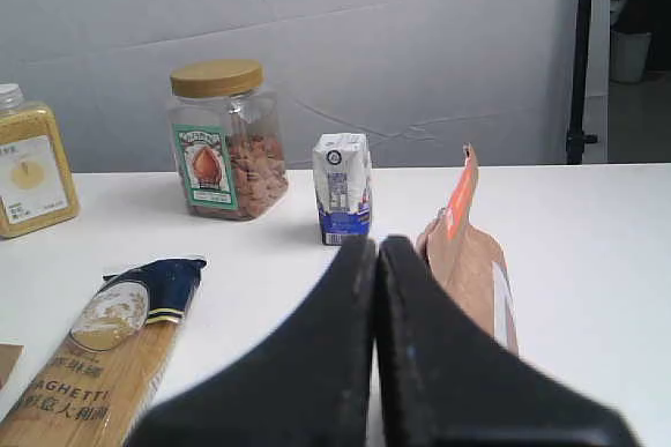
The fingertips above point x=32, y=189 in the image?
no
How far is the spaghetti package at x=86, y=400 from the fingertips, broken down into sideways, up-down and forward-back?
left by 0.179 m, down by 0.204 m, forward by 0.187 m
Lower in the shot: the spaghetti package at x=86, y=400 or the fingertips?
the spaghetti package at x=86, y=400
